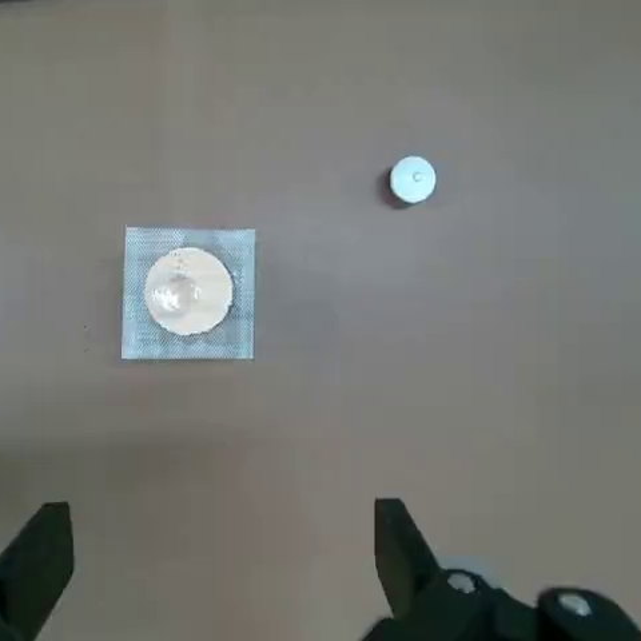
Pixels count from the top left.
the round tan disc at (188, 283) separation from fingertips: 35 cm.
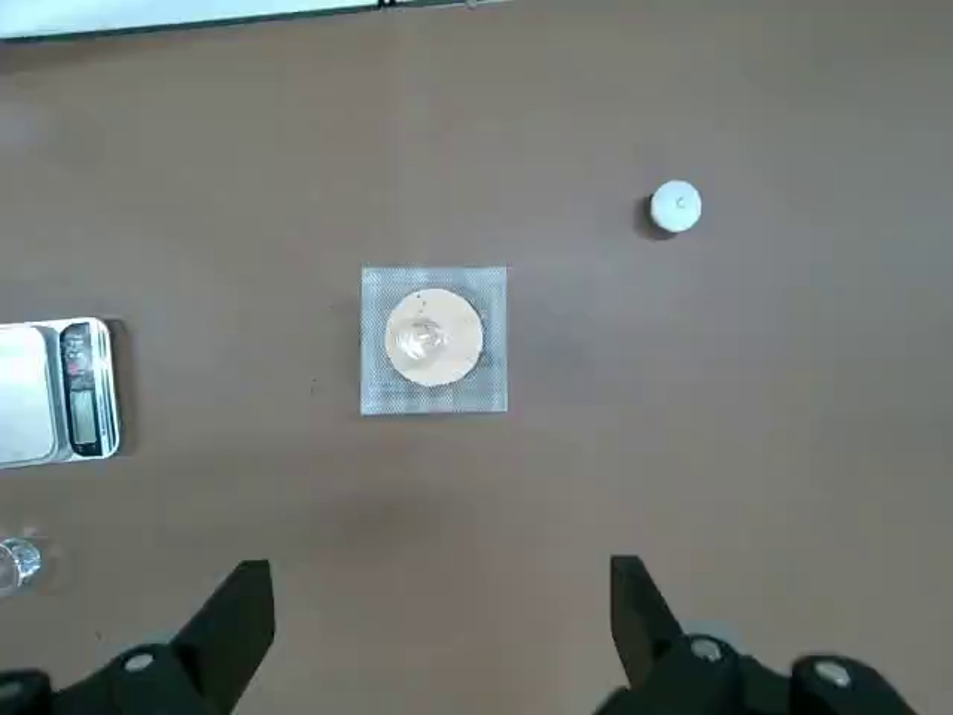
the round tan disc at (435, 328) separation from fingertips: 35 cm.
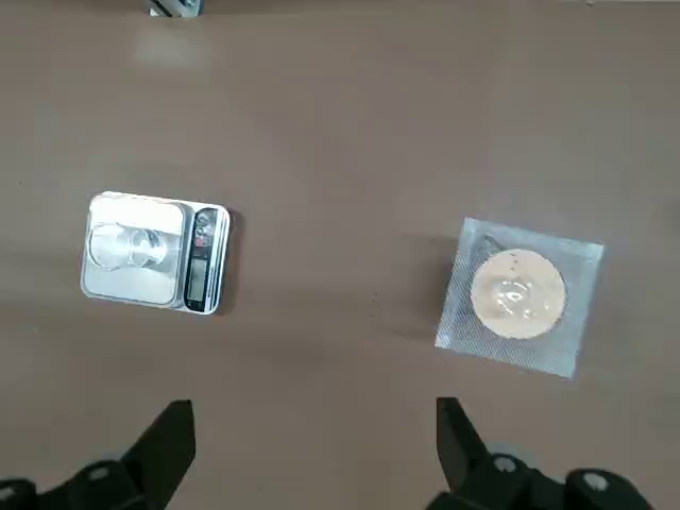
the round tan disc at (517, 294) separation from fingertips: 28 cm.
